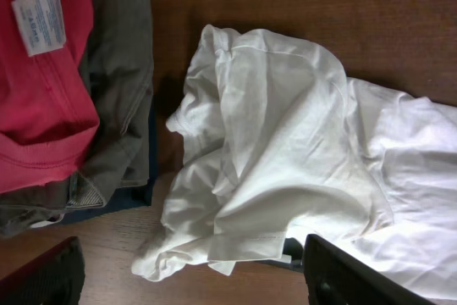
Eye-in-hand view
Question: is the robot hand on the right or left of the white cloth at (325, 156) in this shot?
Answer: left

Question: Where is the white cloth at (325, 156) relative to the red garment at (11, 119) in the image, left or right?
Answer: right

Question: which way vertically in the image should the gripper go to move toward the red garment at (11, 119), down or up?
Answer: up

